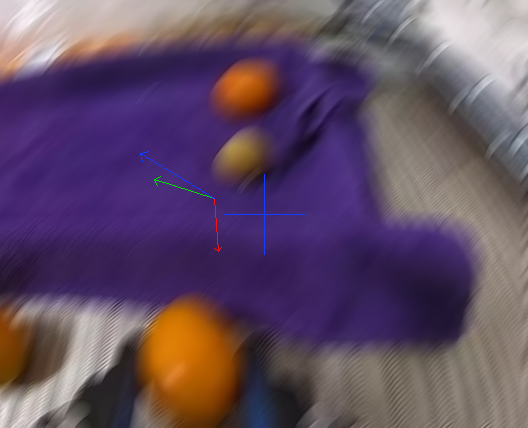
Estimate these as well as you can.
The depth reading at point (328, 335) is 130 millimetres.
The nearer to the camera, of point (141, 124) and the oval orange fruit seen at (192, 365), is the oval orange fruit seen at (192, 365).
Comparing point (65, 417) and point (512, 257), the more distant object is point (512, 257).
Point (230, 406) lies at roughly 97 millimetres from the camera.
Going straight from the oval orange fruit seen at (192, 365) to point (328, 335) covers 56 millimetres.
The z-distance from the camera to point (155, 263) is 128 millimetres.
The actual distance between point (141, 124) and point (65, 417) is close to 209 millimetres.
